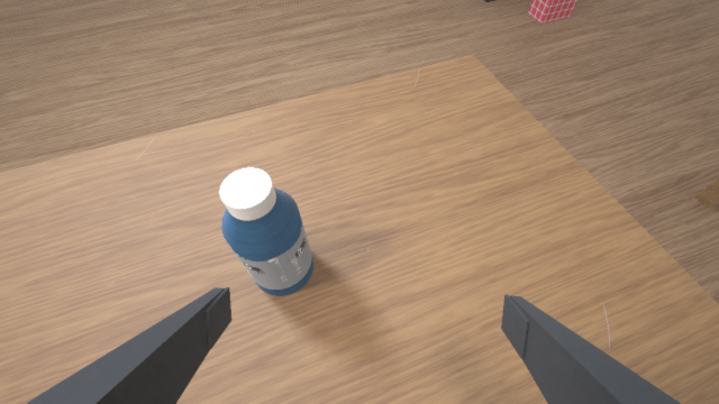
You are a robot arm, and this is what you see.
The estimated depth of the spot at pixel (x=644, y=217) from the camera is one thousand three hundred ninety millimetres.
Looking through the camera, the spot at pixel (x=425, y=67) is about four hundred fifty-four millimetres away.
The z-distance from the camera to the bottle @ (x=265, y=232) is two hundred thirteen millimetres.
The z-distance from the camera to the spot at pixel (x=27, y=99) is one thousand eight hundred eighty-three millimetres.
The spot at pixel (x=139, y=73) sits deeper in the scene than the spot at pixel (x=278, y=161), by one thousand six hundred thirty-two millimetres.
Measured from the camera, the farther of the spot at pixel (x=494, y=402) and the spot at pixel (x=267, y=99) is the spot at pixel (x=267, y=99).
